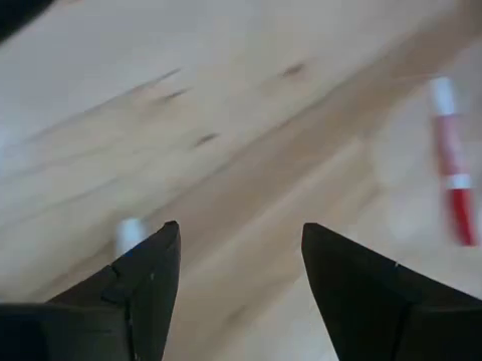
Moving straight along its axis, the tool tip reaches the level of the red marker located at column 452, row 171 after 14.9 cm.
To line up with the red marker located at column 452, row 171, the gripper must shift right.
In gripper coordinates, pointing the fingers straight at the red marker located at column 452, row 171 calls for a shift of 17.9 cm to the right and 2.4 cm down.
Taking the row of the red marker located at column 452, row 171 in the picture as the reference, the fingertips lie below it.
